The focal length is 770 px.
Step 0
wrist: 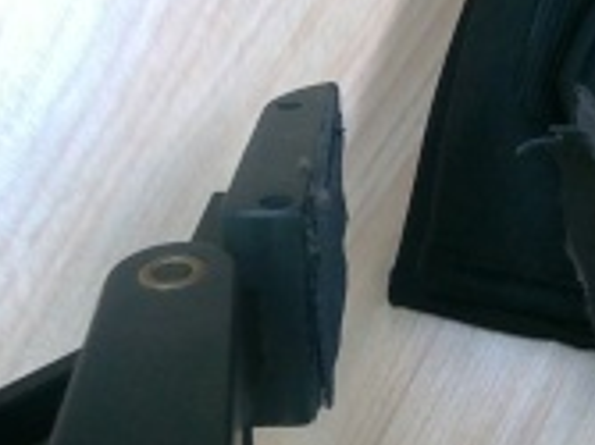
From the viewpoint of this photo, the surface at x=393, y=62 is 15.1 centimeters away.
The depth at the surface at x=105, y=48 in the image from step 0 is 15.0 centimeters.
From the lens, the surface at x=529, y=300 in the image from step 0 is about 13.9 centimeters away.
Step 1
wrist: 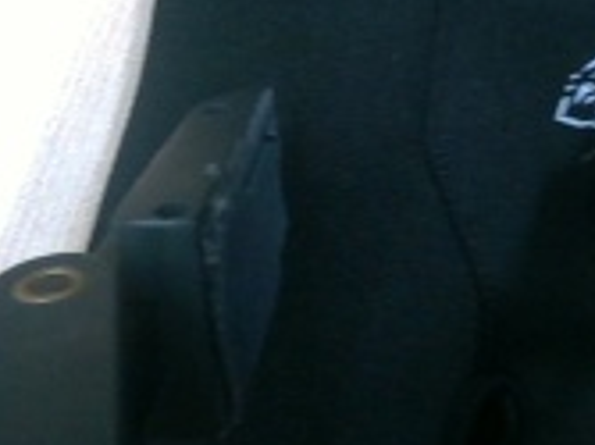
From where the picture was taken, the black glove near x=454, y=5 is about 11.0 centimeters away.
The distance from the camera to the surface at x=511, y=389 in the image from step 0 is 14.9 centimeters.
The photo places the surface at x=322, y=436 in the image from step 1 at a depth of 10.5 centimeters.
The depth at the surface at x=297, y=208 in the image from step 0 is 8.1 centimeters.
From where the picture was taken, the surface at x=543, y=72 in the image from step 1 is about 11.1 centimeters away.
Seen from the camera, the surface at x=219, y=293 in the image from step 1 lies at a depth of 7.7 centimeters.
